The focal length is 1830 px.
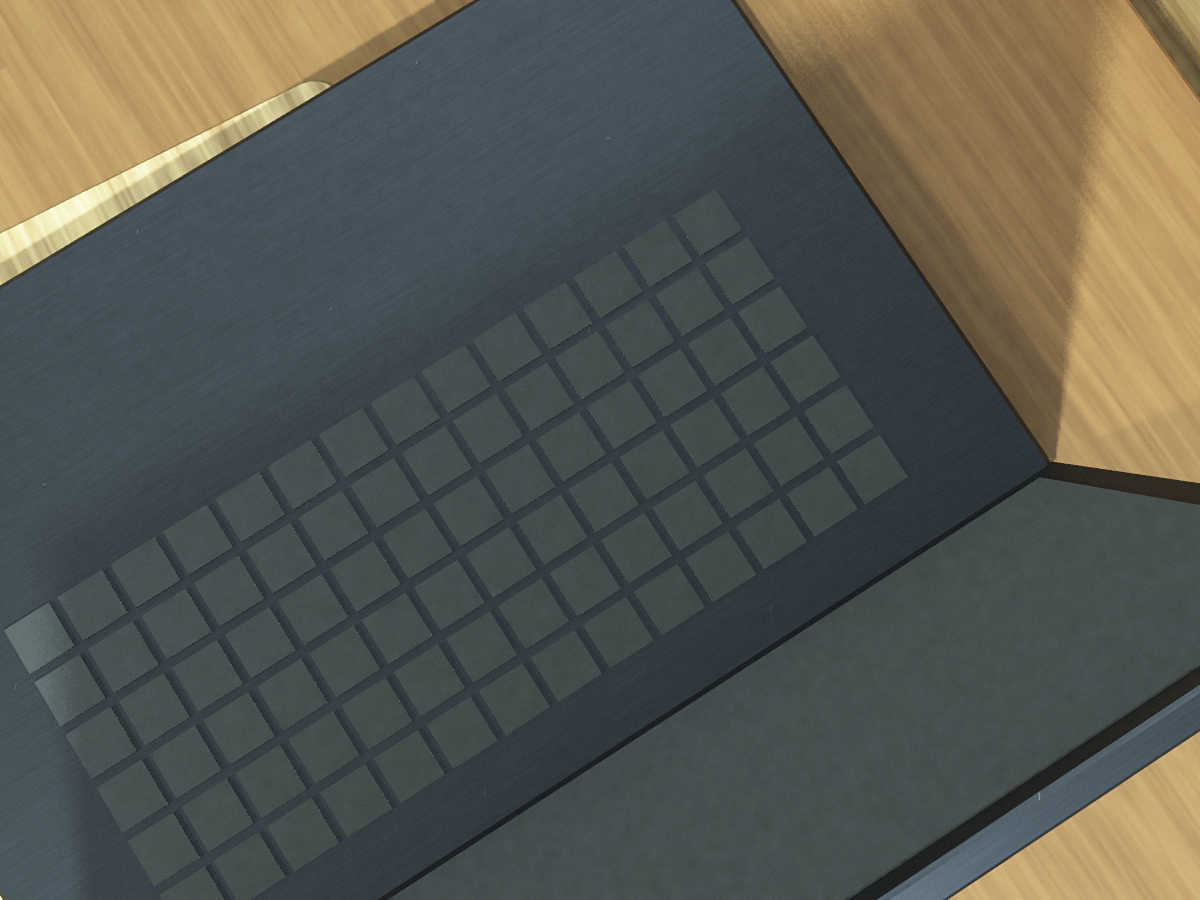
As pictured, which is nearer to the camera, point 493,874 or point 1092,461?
point 493,874

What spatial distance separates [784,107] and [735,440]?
0.111m

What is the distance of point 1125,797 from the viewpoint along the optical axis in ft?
1.875

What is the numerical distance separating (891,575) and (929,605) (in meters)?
0.050

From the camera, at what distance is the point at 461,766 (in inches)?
22.06

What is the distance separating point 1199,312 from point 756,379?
14.9 cm

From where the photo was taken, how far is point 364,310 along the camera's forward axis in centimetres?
58.2

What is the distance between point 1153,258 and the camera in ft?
1.963

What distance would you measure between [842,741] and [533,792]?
0.464 feet

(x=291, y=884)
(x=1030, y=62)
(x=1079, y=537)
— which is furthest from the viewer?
(x=1030, y=62)

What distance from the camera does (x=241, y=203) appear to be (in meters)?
0.588

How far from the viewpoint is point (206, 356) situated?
580mm

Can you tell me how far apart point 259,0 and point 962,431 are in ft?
0.895

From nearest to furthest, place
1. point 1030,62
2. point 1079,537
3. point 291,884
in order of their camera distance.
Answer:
point 1079,537, point 291,884, point 1030,62

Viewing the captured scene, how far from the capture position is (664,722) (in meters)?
0.552

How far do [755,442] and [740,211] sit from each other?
0.076 meters

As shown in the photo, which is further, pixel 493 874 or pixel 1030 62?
pixel 1030 62

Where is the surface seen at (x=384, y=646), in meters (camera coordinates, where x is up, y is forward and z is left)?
(-0.061, 0.565, 0.067)

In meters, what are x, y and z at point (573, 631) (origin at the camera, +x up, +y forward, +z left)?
(-0.056, 0.566, 0.008)

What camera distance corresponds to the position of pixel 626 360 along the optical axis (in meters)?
0.580

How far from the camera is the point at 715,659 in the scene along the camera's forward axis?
56.5 centimetres

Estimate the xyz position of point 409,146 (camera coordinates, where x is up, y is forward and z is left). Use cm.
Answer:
(9.8, 59.1, 6.2)
